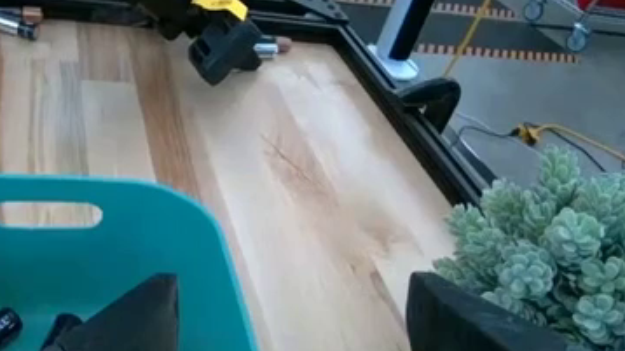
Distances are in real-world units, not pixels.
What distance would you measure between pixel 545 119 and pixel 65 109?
2774 millimetres

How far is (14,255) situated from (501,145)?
8.067 feet

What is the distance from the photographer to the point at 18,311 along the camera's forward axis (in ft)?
0.84

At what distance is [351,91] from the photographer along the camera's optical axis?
560 mm

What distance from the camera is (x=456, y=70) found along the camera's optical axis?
3.04 metres

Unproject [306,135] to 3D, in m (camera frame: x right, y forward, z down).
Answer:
(-0.007, 0.474, -0.033)

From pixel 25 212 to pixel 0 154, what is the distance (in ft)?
0.19

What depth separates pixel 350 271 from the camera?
363 millimetres

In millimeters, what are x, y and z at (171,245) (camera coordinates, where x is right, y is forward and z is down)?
(-65, 254, 32)

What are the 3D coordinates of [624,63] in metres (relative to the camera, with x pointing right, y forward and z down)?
(1.938, 3.870, -0.698)

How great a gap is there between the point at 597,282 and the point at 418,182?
0.24 metres

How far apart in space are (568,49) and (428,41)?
3.850ft

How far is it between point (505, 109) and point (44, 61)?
263.4 centimetres

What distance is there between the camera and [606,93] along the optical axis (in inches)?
133.30

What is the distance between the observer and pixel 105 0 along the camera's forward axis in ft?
1.70

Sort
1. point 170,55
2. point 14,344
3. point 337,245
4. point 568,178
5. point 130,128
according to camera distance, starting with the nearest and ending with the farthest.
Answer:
point 14,344, point 568,178, point 337,245, point 130,128, point 170,55

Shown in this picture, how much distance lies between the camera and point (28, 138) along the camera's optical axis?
1.203ft

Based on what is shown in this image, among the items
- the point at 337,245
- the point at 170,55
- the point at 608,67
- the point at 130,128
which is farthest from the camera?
the point at 608,67

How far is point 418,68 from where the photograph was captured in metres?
2.78

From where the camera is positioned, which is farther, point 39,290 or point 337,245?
point 337,245

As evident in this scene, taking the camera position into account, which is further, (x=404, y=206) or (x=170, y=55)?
(x=170, y=55)

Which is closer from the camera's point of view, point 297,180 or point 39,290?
point 39,290

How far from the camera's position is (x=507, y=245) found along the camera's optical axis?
24.9 cm
